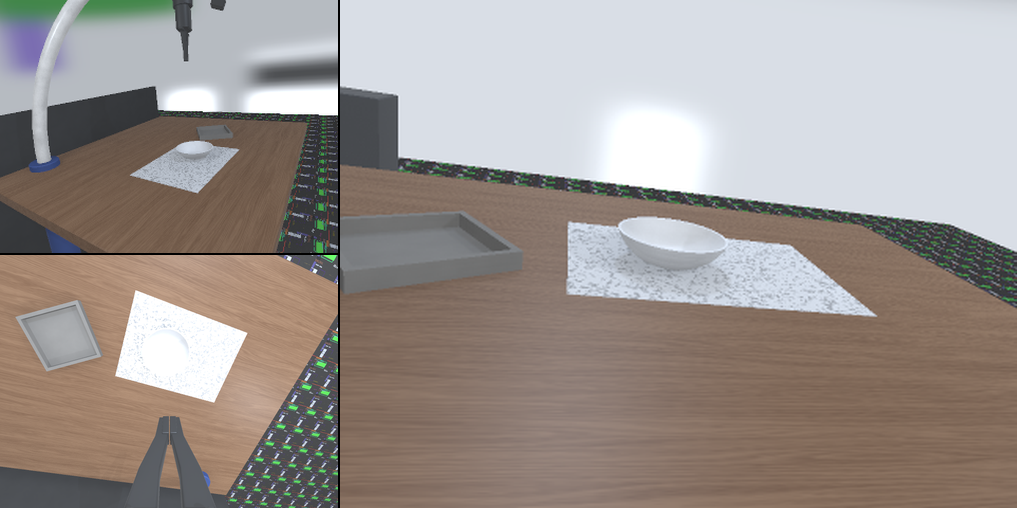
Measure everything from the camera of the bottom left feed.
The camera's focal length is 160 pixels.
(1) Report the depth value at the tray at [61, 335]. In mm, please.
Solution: 379 mm.
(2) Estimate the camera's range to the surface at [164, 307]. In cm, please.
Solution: 38.1 cm.
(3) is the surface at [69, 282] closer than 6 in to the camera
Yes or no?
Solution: No.
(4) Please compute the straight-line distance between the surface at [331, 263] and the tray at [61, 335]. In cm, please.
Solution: 174.8 cm.
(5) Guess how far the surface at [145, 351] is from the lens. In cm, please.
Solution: 39.2 cm.
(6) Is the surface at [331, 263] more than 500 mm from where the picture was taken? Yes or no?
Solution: Yes.
